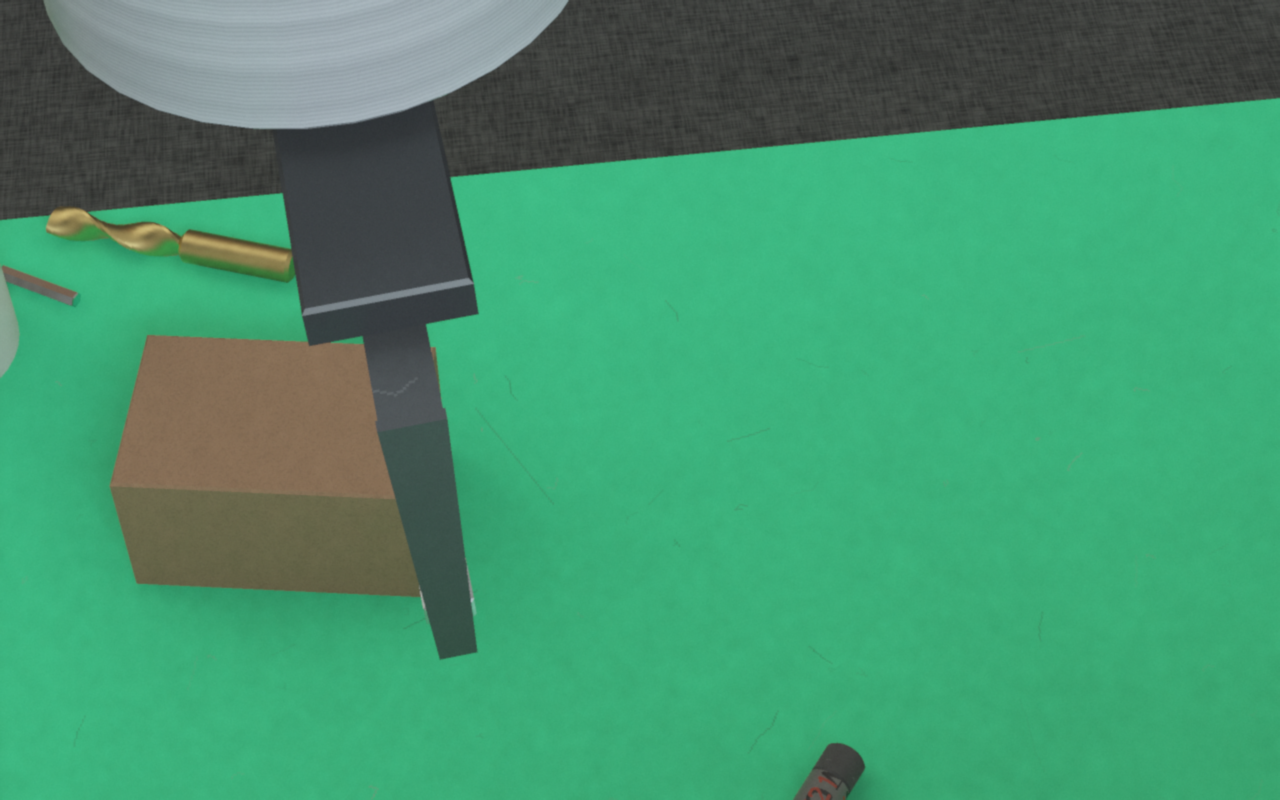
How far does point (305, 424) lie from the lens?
772 millimetres

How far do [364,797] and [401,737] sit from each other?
2.2 cm

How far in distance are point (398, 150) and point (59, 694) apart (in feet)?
1.68

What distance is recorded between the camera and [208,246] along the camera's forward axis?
2.867 ft

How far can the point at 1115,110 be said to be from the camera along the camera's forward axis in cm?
211.8

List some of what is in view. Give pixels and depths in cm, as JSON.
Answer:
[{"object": "box", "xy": [258, 470], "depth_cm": 76.1}]

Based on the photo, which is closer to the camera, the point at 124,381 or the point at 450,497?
the point at 450,497

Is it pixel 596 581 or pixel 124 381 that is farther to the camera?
pixel 124 381

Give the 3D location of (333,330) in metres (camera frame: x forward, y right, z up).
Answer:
(0.284, -0.034, 0.008)

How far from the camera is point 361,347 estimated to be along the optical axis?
791mm

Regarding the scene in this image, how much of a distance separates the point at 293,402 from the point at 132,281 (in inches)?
5.07

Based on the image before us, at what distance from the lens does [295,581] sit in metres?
0.79

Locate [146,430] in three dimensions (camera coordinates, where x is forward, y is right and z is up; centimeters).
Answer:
(77.1, -14.8, -0.9)

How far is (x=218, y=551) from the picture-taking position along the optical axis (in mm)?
781

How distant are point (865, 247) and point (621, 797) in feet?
0.76

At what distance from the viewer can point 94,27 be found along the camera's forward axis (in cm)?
29.6

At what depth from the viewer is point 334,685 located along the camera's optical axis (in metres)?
0.77
